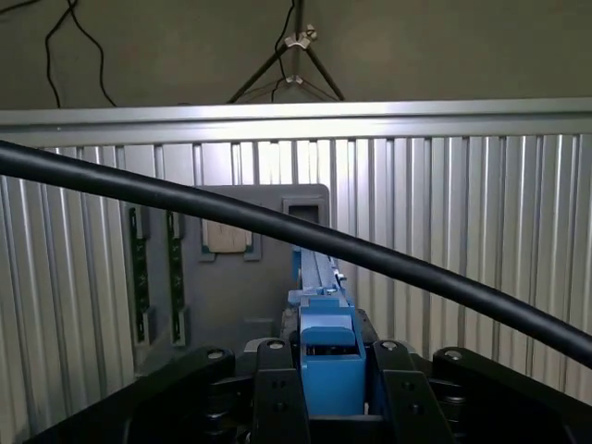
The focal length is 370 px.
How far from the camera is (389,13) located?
1.194m

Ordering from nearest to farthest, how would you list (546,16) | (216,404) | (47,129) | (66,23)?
(216,404)
(47,129)
(66,23)
(546,16)

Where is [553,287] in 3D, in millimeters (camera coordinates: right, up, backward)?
(287, -68, -400)

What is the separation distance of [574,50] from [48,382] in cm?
165.9

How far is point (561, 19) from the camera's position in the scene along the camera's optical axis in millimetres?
1214

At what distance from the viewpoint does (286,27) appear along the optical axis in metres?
1.162

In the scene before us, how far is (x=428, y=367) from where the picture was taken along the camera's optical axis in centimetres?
10.8

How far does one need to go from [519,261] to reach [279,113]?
0.999ft

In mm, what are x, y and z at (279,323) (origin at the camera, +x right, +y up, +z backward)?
(-17, -103, -386)

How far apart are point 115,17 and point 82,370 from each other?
3.810ft

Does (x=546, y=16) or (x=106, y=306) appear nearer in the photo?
(x=106, y=306)

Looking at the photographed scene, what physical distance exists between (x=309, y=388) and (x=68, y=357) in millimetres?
386

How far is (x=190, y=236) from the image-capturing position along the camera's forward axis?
14.69 inches

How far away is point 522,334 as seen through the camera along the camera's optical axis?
0.405 meters

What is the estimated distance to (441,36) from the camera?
1.207m

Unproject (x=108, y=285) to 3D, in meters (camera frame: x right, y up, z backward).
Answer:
(-0.197, -0.063, -0.382)

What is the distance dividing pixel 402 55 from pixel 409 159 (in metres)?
0.992

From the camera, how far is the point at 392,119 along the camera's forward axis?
0.377 m

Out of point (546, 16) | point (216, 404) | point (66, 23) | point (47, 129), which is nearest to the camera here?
point (216, 404)

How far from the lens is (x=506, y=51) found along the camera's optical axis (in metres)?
1.218

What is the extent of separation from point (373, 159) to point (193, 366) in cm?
32.2

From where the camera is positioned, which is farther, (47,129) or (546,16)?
(546,16)

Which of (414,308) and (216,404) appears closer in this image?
(216,404)
